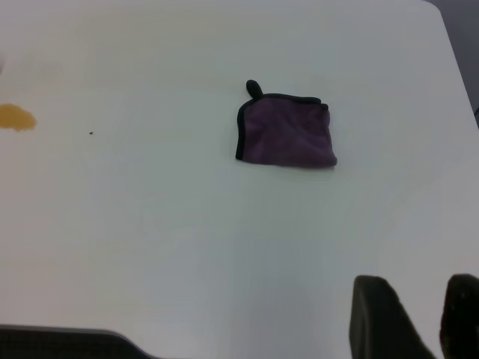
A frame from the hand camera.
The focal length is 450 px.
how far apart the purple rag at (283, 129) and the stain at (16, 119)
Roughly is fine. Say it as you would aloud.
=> Thirty-four centimetres.
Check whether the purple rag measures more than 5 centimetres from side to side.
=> Yes.
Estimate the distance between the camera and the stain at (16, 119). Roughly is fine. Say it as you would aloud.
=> Fifty-nine centimetres.
